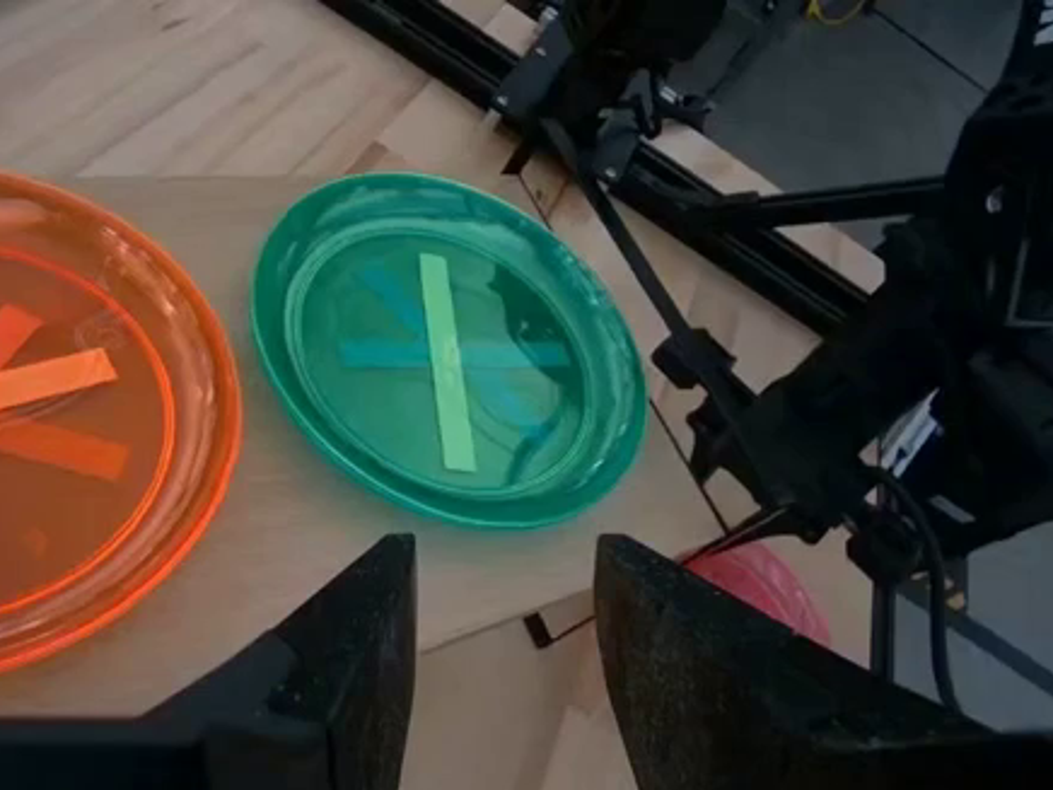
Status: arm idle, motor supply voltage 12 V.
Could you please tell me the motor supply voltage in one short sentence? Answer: The motor supply voltage is 12 V.
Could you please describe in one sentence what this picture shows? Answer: A black gripper is held over a wooden surface with colourful see-through plates and strips on it, next to some black robotic equipment.
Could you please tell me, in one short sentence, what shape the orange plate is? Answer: The orange plate is round.
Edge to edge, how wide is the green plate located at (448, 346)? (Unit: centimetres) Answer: 15.3 cm, roughly.
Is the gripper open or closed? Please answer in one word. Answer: Open
